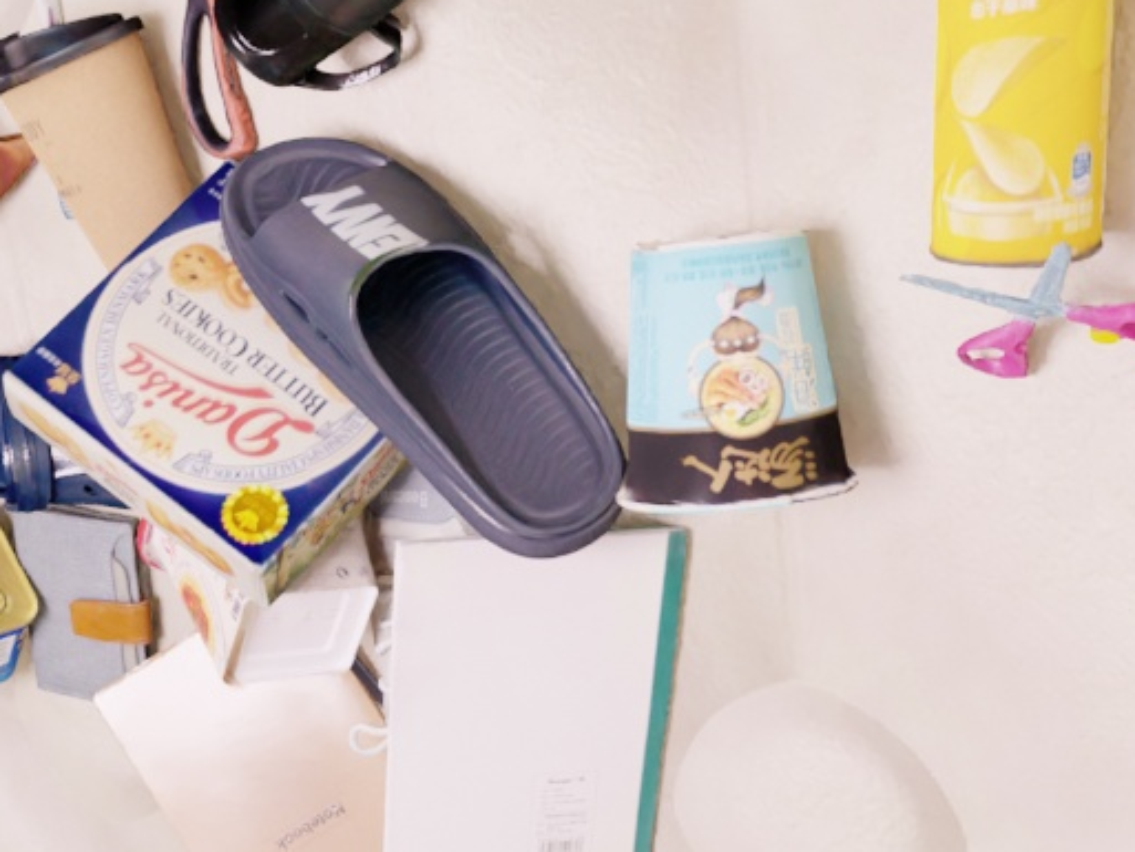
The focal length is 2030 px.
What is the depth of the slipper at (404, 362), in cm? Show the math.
Edges: (258, 150), (603, 535)
Physical span across the line of sight ≈ 25.3 cm
Span in the image = √((603 − 258)² + (535 − 150)²) = 517 px
Distance from the camera = focal length × physical span / span in the image = 2030 × 25.3 / 517 = 99.3 cm
